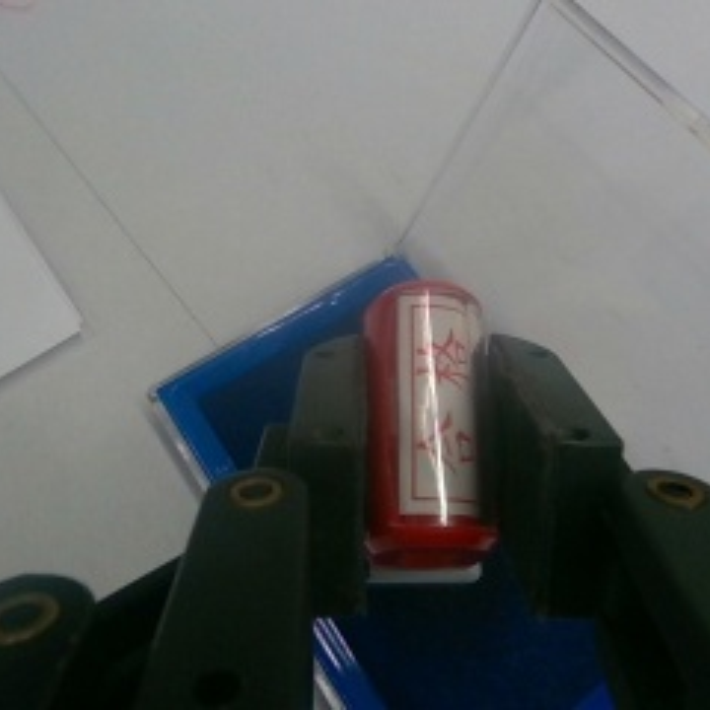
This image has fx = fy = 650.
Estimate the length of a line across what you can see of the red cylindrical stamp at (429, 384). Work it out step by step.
True size ≈ 4.2 cm
Opposite edges: (428, 282), (432, 566)
Apparent size = √((432 - 428)² + (566 - 282)²) = 284 px
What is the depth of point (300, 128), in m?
0.238
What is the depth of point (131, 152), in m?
0.229
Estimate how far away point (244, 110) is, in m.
0.240
